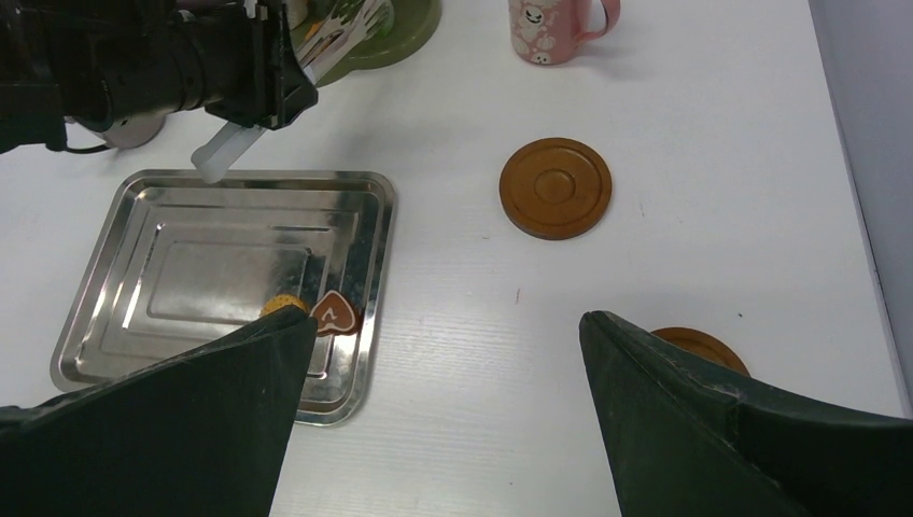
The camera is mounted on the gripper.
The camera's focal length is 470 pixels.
- How far away along the pointing direction is the brown coaster at pixel (556, 178) from the gripper fingertips? [inches]
- 10.8 inches
- How far away along the pointing direction is the pink mug at pixel (549, 22) from the gripper fingertips? [inches]
- 15.4 inches
- How far should you strafe to line up with the pink mug at pixel (549, 22)? [inches]
- Right: 3.8 inches
- Do we move right or left to line up with the brown coaster at pixel (556, 178)?
- Right
